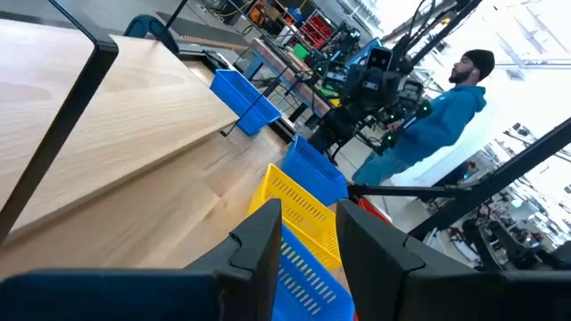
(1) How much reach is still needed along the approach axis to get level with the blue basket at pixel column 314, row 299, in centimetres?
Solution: 17.9
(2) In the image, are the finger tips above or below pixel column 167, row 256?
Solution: above
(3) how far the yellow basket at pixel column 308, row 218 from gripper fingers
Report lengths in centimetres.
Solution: 38.5
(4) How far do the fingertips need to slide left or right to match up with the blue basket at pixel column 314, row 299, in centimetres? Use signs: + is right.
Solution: 2.2
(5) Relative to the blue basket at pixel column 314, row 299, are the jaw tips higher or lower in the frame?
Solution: higher
